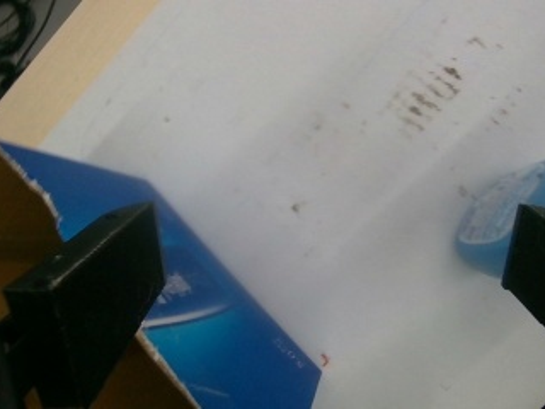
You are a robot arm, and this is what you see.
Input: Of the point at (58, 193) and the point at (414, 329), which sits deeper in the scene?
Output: point at (414, 329)
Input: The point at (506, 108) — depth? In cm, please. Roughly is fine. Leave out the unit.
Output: 30
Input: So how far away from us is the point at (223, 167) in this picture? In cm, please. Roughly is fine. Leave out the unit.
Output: 35
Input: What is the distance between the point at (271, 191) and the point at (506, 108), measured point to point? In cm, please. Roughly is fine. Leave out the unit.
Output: 21
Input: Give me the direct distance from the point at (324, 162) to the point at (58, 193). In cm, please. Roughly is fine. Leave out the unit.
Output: 20
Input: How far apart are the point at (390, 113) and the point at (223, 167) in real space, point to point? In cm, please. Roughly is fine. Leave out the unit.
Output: 16
